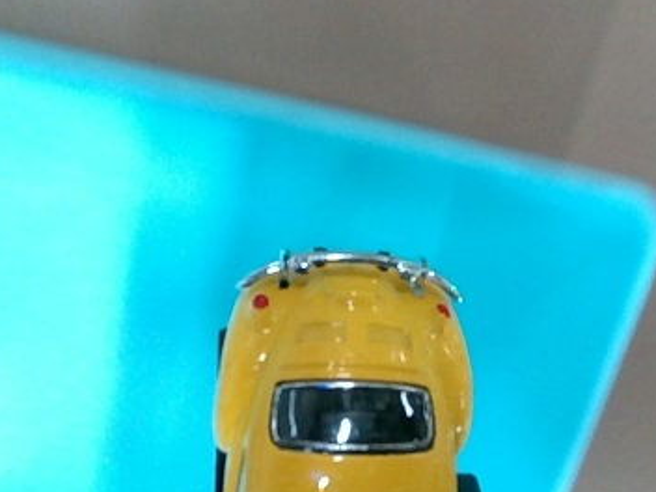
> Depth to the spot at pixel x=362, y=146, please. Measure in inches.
The camera is 9.2 inches from the spot at pixel x=362, y=146.
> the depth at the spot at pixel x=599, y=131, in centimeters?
The spot at pixel x=599, y=131 sits about 25.5 centimeters away.
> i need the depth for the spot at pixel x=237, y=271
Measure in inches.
Its depth is about 9.3 inches.
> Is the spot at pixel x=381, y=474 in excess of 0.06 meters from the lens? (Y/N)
Y.
